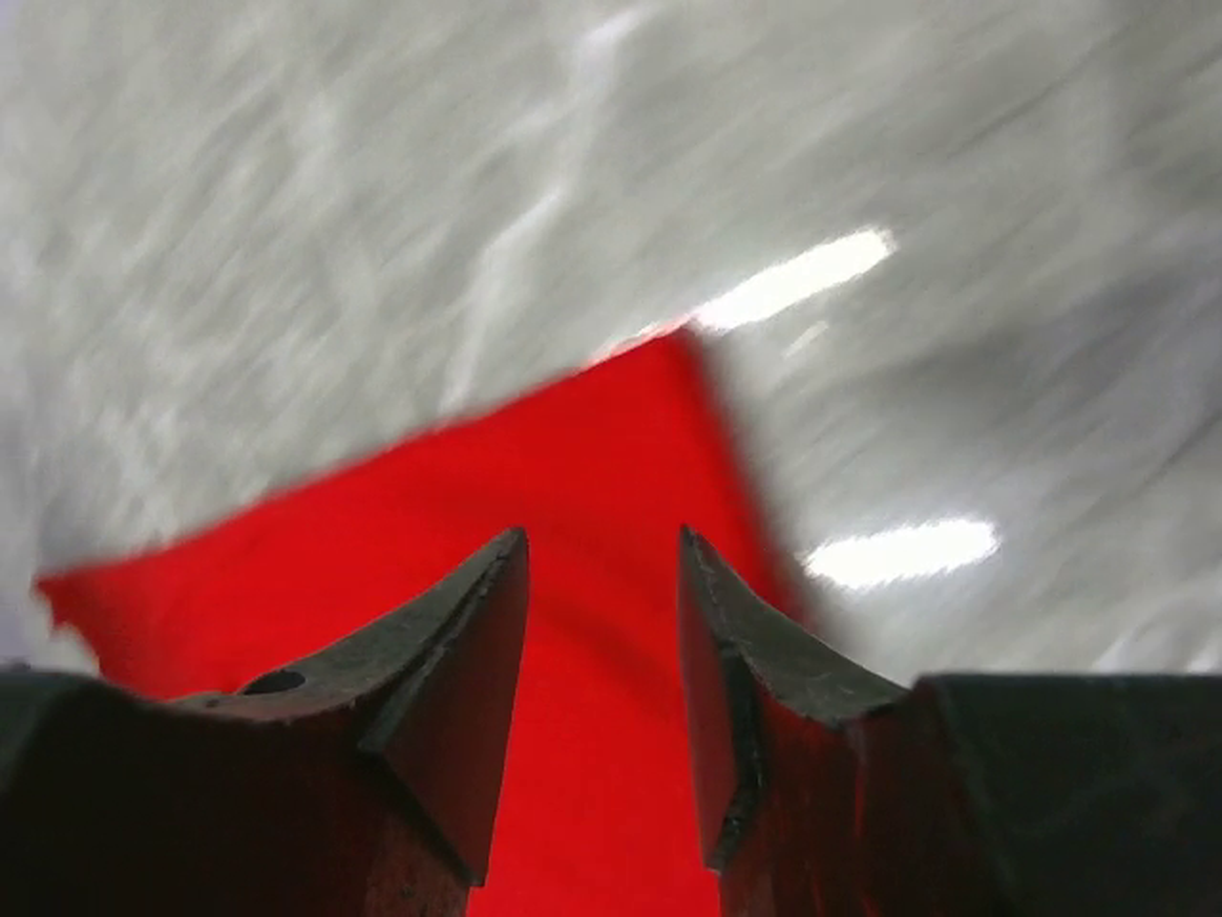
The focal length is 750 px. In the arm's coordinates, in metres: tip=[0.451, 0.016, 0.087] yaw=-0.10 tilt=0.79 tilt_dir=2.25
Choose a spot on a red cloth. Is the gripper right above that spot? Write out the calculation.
Red cloth: pixel (613, 457)
Spot straight below the gripper: (747, 459)
Gap right in the picture ≈ -0.041 m
Gap up in the picture ≈ -0.006 m
Picture right, in the arm's axes = (cos(yaw), sin(yaw)) = (cos(-0.10), sin(-0.10)) = (0.995, -0.100)
Picture up, in the arm's axes = (-sin(yaw), cos(yaw)) = (0.100, 0.995)
Move = gap right × picture right + gap up × picture up = -0.041 × (0.995, -0.100) + (-0.006) × (0.100, 0.995) = (-0.041, -0.002) m
New position = tip + move = (0.451, 0.016) + (-0.041, -0.002) = (0.410, 0.014) m
Distance to move = √((-0.041)² + (-0.002)²) = 0.041 m
Lined up (within 0.02 m)? 0.041 ≥ 0.02, so no
